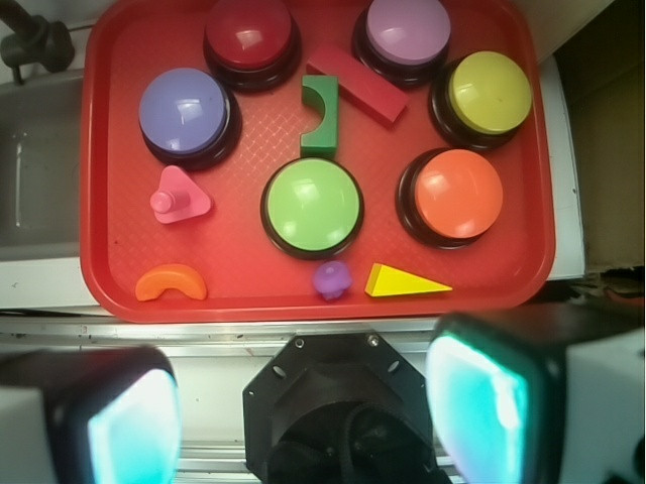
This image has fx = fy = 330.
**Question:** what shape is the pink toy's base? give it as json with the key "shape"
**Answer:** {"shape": "rounded triangle"}

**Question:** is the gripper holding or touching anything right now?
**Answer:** no, nothing

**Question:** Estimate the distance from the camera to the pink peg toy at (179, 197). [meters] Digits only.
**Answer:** 0.264

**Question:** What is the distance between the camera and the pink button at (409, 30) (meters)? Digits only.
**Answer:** 0.266

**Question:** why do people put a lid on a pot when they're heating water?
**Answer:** the lid traps heat and steam, so the water boils faster.

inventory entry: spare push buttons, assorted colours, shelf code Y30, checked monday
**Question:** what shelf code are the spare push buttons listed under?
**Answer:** they're listed under shelf code Y30.

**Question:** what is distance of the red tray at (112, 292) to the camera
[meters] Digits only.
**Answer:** 0.273

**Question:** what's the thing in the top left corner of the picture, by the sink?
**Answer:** a dark faucet

